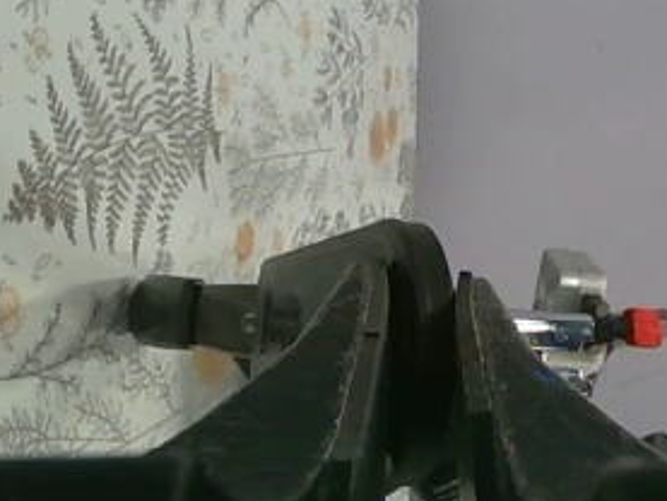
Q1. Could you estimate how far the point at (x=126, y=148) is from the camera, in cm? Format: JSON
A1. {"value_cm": 38.9}

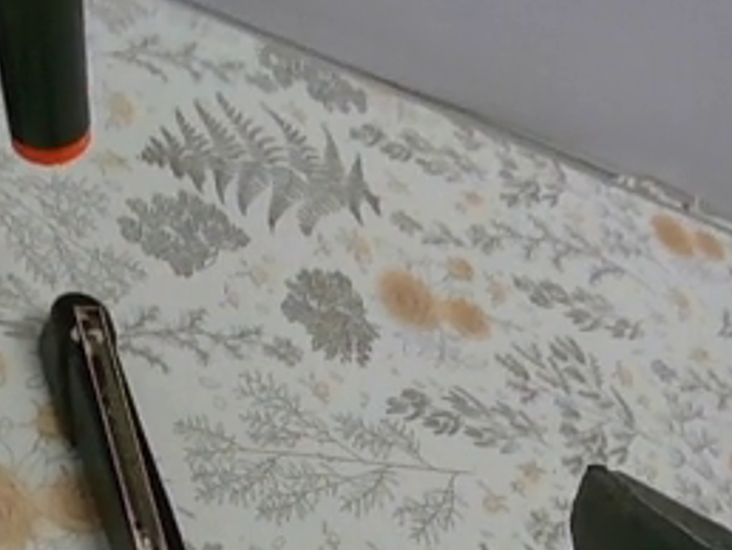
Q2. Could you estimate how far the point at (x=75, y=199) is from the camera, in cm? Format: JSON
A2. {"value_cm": 54.8}

